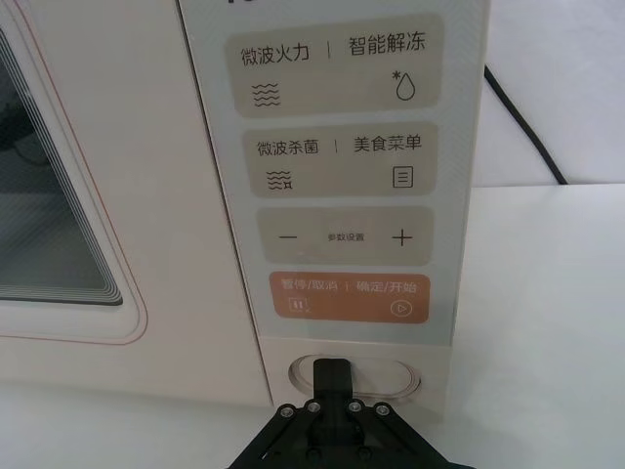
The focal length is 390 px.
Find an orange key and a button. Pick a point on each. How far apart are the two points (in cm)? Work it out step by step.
Orange key: pixel (350, 296), depth: about 14.4 cm
Button: pixel (385, 379), depth: about 16.5 cm
Offset across the image: about 4.3 cm
Depth offset = 16.5 - 14.4 = 2.1 cm
Total distance = sqrt(offset across the image^2 + depth offset^2) = sqrt(4.3^2 + 2.1^2) = 4.8 cm
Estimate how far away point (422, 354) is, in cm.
15.4
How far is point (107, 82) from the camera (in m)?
0.119
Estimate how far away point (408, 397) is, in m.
0.172
